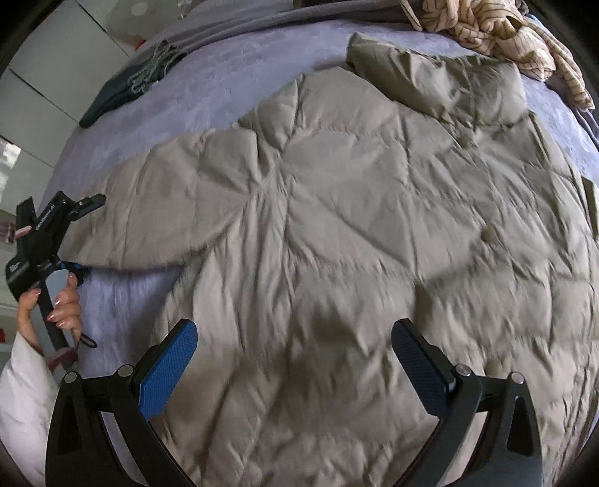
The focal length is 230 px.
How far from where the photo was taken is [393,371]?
0.424ft

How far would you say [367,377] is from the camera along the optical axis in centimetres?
13.2

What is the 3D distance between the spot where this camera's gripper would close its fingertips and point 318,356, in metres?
0.042

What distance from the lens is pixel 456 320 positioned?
13.4 cm

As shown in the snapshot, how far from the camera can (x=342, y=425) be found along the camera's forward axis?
12.6 centimetres

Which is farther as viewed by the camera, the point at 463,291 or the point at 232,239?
the point at 232,239

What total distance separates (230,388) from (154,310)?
0.440ft

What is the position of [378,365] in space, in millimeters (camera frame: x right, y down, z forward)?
(55, 73, 134)

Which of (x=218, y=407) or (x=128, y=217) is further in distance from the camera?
(x=128, y=217)

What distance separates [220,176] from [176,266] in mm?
108

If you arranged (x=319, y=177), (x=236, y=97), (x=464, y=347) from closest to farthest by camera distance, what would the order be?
(x=464, y=347) < (x=319, y=177) < (x=236, y=97)

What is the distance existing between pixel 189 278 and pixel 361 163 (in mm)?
194

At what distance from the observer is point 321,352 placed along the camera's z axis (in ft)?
0.490

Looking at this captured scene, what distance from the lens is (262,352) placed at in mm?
167

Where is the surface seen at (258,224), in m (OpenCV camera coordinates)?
(-0.033, -0.027, 0.198)

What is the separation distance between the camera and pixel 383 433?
0.371 ft

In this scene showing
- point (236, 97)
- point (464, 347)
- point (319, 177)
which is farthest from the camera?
point (236, 97)

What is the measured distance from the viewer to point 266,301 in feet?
0.585

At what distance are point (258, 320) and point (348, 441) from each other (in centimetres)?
11.9

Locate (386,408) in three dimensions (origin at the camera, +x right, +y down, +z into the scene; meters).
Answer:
(0.060, 0.103, 0.120)

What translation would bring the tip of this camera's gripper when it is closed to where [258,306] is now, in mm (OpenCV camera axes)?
(-31, 5, 50)

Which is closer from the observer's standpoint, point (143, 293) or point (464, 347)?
point (464, 347)

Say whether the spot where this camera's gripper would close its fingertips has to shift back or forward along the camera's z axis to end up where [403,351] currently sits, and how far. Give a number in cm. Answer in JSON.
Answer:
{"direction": "back", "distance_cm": 3.6}

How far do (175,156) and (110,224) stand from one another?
13.5 cm

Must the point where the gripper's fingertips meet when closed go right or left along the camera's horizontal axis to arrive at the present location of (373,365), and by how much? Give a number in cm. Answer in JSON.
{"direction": "right", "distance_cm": 5.0}

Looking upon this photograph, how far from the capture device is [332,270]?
0.567 ft

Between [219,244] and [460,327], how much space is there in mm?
211
